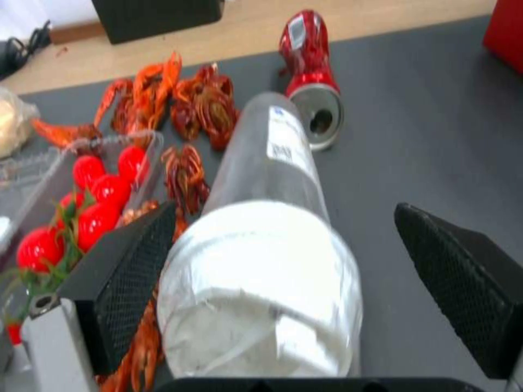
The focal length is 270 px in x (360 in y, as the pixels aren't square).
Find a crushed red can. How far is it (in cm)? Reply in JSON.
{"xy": [308, 59], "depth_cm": 25.9}
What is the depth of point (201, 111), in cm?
28.1
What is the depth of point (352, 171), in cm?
23.1
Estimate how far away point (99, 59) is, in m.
0.48
